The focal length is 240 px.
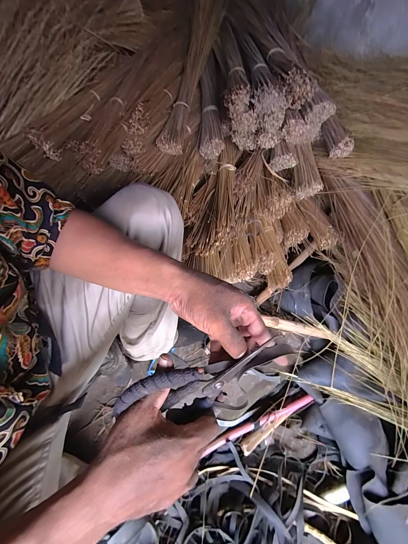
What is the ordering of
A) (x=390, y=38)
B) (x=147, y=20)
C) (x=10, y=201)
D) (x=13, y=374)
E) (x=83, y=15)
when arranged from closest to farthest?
(x=10, y=201) < (x=13, y=374) < (x=83, y=15) < (x=147, y=20) < (x=390, y=38)

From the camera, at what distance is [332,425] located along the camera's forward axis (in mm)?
621

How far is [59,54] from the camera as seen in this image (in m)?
0.580

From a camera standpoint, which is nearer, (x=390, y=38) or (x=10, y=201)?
(x=10, y=201)

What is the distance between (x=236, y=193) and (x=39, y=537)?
69.1 centimetres

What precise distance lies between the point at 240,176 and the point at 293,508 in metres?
0.805

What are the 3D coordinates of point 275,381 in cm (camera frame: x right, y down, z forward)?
(19.5, 29.7, 67.2)

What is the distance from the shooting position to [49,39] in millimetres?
560

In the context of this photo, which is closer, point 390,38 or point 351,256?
point 351,256

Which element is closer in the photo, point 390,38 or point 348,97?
point 348,97

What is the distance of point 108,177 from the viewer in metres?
0.682

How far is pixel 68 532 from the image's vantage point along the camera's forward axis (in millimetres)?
203

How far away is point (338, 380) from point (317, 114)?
65.2 cm

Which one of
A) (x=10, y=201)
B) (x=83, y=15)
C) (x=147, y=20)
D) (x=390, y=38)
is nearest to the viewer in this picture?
(x=10, y=201)

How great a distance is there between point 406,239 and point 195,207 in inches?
20.61

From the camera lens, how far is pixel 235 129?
2.009 ft

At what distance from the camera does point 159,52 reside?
0.708 meters

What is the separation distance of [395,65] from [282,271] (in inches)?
26.38

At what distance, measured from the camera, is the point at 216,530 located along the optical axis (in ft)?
1.810

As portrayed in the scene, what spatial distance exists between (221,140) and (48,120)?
1.443ft

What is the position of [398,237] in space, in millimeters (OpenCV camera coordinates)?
(468, -85, 579)

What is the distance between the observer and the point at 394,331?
1.820 feet

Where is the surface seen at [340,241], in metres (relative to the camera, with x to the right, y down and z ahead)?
(0.400, -0.091, 0.708)
